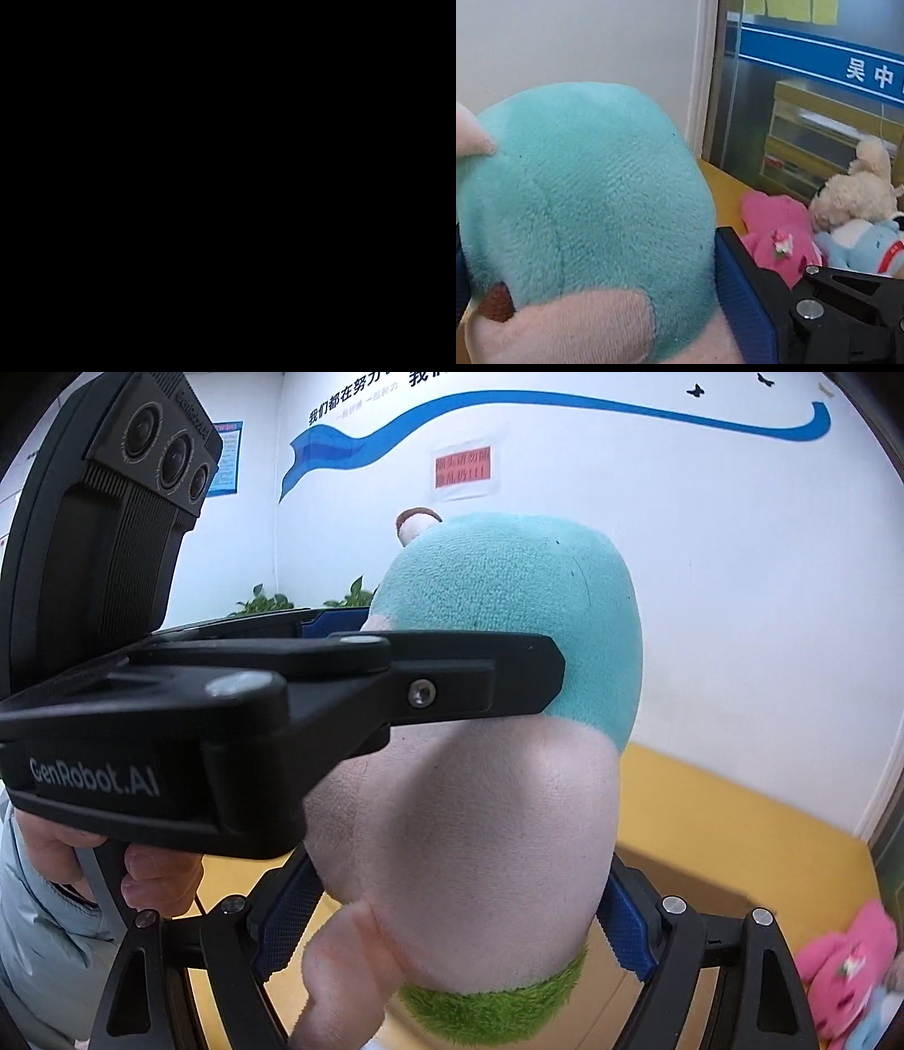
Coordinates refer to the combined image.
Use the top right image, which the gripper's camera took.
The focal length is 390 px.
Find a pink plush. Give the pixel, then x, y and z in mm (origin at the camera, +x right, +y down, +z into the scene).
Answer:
(773, 229), at (176, 91, 709)

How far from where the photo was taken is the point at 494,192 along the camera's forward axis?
0.299ft

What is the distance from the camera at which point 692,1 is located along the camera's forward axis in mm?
994

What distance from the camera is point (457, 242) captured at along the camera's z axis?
9.4 cm

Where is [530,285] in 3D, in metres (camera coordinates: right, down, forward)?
(-0.036, 0.027, 0.089)

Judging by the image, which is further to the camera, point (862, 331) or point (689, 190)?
point (689, 190)

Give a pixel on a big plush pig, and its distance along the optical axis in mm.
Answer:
(580,224), 94 mm

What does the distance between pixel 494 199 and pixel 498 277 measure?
21mm

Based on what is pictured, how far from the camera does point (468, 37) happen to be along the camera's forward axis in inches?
26.64

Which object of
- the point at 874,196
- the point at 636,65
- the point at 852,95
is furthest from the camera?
the point at 636,65

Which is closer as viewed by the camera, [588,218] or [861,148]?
[588,218]

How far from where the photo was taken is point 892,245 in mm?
641

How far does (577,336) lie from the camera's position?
89mm

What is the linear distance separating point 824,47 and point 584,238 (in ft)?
3.124

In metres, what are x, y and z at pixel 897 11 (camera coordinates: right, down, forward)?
(0.512, -0.348, 0.713)

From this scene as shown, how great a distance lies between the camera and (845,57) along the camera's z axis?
2.792 feet

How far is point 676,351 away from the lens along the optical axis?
10.4cm

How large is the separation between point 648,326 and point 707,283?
0.022 meters

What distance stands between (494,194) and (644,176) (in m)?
0.040
